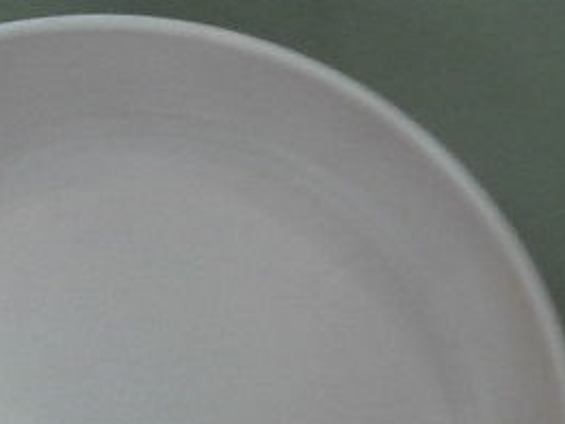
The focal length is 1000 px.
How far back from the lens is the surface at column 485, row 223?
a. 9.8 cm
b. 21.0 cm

b. 21.0 cm

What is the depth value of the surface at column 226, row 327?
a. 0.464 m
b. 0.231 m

b. 0.231 m

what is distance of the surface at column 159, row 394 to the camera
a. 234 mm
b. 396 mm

a. 234 mm

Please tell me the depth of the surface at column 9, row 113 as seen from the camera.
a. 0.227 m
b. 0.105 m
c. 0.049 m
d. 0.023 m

a. 0.227 m

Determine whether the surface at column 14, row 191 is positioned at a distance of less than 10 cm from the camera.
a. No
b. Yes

a. No

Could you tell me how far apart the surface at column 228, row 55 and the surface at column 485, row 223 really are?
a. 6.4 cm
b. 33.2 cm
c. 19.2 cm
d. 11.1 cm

a. 6.4 cm

